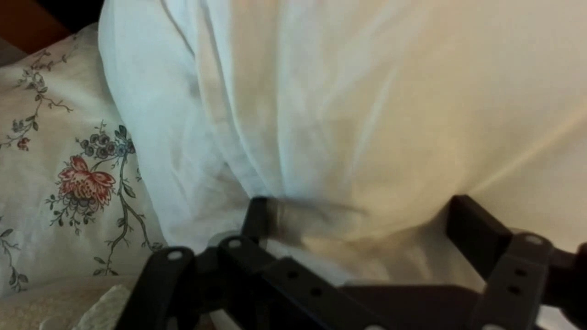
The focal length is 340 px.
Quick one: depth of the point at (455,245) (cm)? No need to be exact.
15
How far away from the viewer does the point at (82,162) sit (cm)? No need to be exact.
22
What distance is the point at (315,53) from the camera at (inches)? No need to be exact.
5
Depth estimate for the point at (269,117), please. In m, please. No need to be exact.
0.14
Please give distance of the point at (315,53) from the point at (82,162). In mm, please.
173
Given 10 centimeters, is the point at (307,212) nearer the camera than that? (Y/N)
N.
